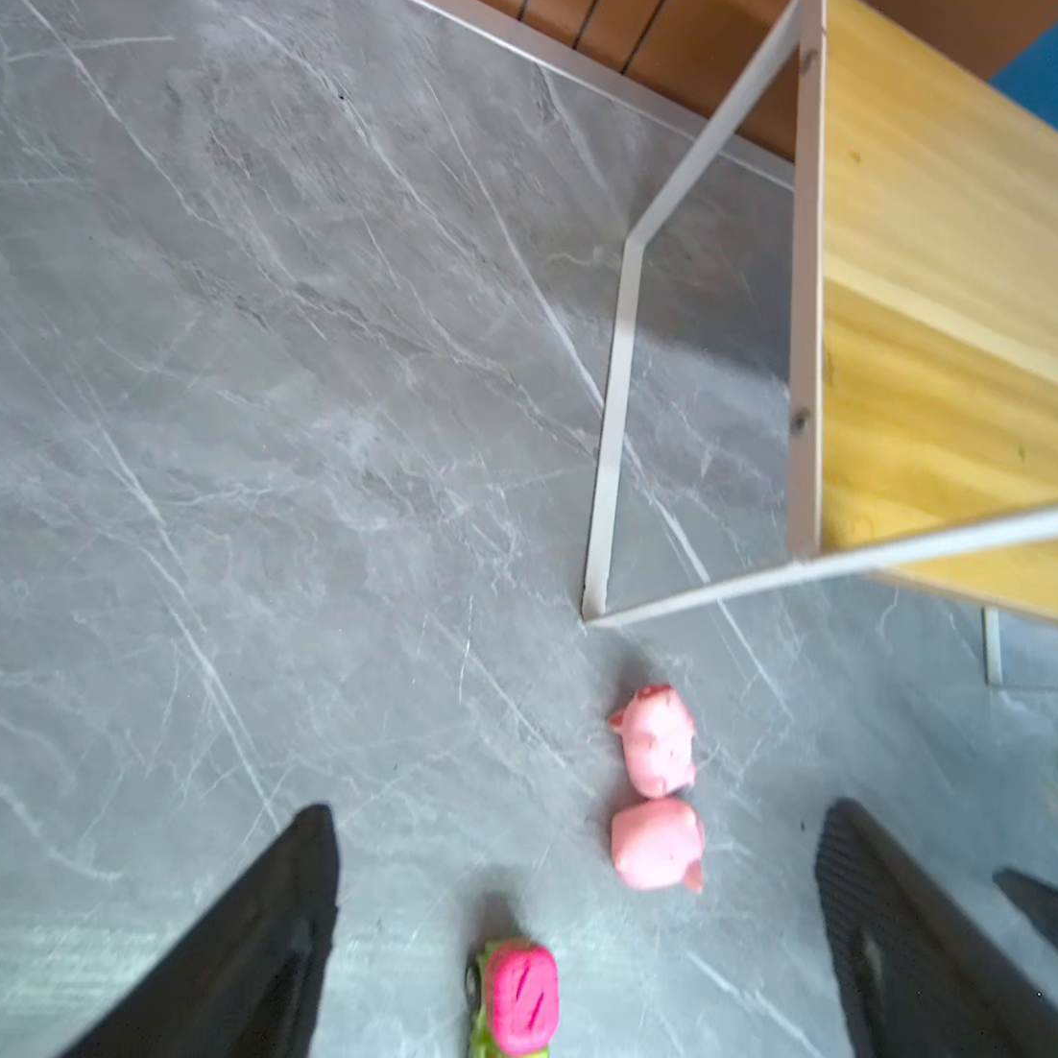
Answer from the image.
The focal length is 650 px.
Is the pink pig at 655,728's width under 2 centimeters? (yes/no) no
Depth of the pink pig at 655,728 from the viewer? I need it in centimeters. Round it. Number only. 28
